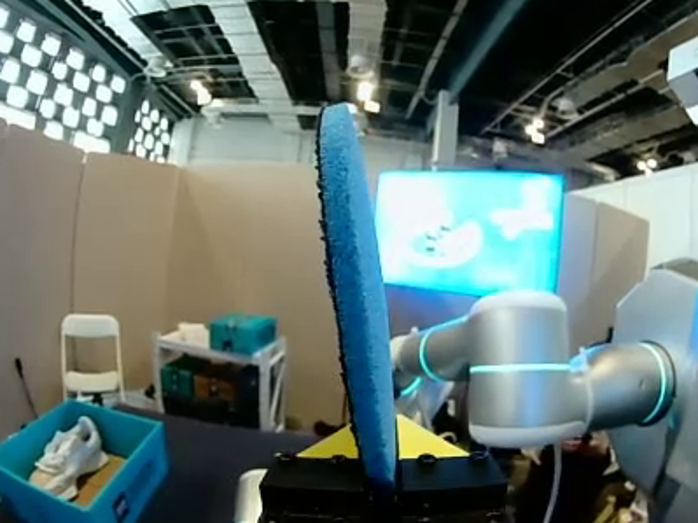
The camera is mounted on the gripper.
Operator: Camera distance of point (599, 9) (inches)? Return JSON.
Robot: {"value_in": 121.0}
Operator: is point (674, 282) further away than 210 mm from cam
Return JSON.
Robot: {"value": true}
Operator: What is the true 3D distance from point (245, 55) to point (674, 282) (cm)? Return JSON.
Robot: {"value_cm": 624.5}
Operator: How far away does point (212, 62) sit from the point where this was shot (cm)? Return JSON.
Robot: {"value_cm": 601.2}
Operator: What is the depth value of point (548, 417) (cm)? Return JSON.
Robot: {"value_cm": 33.7}
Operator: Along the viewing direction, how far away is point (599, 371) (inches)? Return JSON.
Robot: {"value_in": 14.1}
